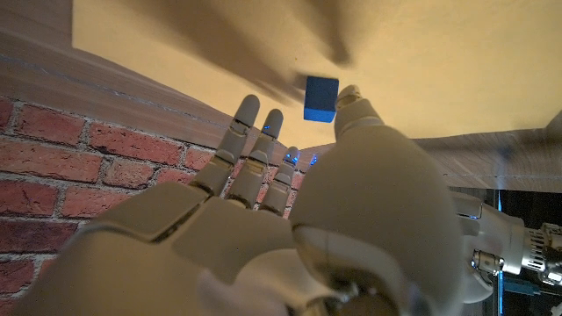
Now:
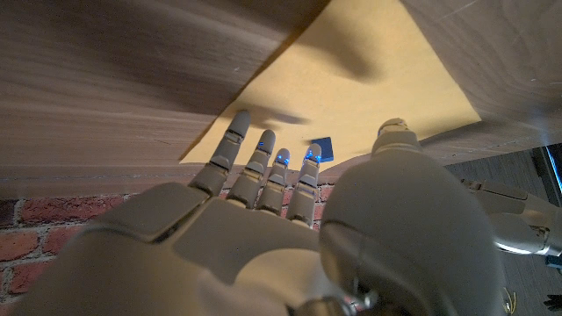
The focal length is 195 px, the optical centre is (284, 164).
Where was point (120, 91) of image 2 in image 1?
out of view
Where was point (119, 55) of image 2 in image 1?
out of view
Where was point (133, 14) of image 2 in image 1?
out of view
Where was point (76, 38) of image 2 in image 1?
out of view
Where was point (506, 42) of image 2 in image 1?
out of view
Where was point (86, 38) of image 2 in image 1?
out of view
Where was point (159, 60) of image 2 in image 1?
out of view
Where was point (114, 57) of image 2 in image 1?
out of view
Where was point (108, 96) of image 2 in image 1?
out of view
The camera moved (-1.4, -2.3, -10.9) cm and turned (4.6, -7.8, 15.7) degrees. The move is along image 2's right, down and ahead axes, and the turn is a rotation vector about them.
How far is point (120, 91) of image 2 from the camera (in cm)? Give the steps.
Same point in image 1: out of view, so can't triangulate
Depth ≈ 13.6 cm
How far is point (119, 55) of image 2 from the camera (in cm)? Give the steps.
Same point in image 1: out of view, so can't triangulate
Depth ≈ 10.7 cm
